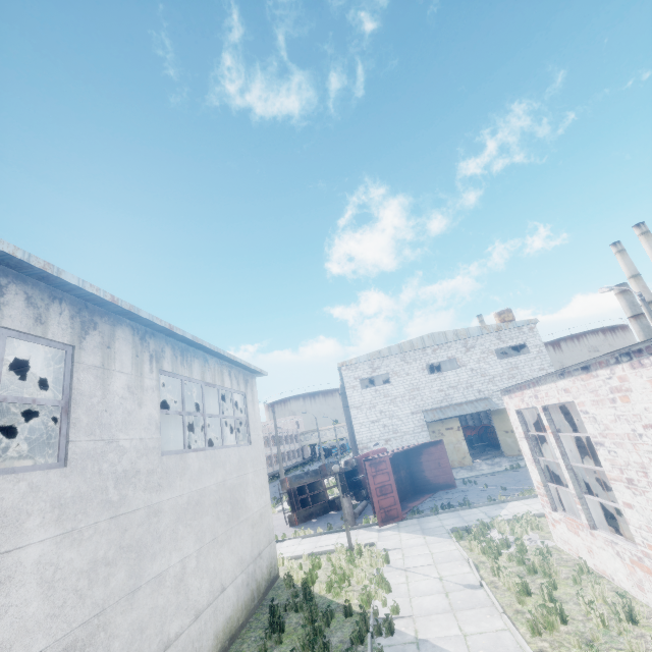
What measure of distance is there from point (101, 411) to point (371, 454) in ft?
66.3

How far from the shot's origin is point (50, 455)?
15414mm

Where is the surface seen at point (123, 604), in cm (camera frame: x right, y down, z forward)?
(-357, 492, 576)

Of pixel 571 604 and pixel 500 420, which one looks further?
pixel 500 420

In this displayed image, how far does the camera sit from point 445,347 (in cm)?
3109

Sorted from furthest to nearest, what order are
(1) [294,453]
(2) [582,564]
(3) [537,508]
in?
(1) [294,453]
(3) [537,508]
(2) [582,564]

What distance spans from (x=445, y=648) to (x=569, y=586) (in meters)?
3.85

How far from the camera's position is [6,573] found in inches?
166

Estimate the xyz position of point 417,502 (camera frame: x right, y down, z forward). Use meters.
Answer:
(5.37, 10.41, 19.20)

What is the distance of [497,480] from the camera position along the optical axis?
70.1ft

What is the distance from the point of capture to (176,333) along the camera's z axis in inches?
346

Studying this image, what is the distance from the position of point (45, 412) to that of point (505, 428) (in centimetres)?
3152

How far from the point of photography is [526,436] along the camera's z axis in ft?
35.9

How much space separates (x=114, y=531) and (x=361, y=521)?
50.4 feet

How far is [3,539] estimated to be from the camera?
4.27 m

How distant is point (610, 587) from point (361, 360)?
24.4m

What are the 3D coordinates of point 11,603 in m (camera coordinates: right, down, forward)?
(-4.04, 3.57, 4.20)

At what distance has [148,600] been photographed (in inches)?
248

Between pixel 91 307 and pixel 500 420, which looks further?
pixel 500 420

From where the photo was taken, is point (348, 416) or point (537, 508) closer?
point (537, 508)

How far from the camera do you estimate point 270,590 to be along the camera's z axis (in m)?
11.5

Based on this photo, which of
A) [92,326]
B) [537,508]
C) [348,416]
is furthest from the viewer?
[348,416]

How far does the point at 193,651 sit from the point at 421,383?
86.0 ft
